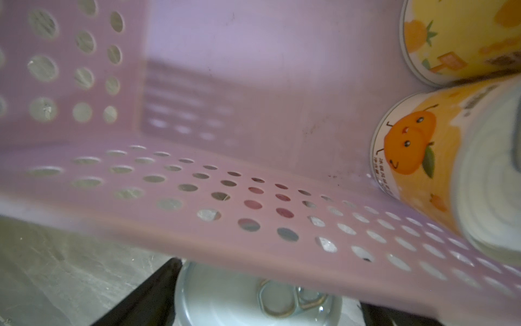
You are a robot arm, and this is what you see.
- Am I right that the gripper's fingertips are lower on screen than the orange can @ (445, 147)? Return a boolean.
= true
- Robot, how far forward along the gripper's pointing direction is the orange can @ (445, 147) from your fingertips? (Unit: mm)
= 9
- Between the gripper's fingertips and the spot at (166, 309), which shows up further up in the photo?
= the gripper's fingertips
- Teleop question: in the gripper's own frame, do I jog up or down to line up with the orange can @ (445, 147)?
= up
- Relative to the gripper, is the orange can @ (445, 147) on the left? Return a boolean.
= false
